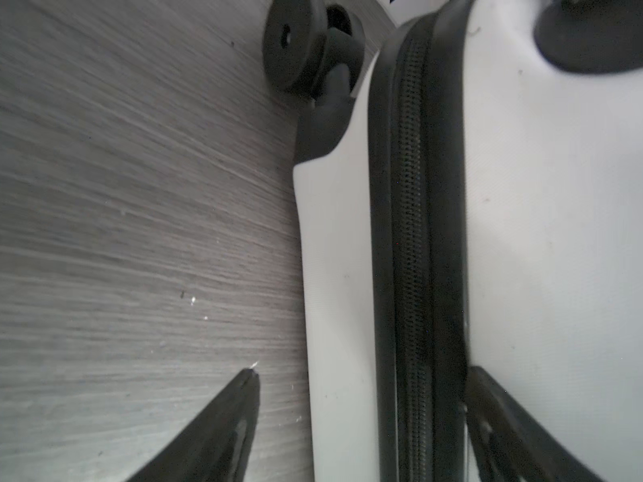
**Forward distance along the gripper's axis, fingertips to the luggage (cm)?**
1.7 cm

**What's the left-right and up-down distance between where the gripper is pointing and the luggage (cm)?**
5.0 cm to the right and 5.9 cm up

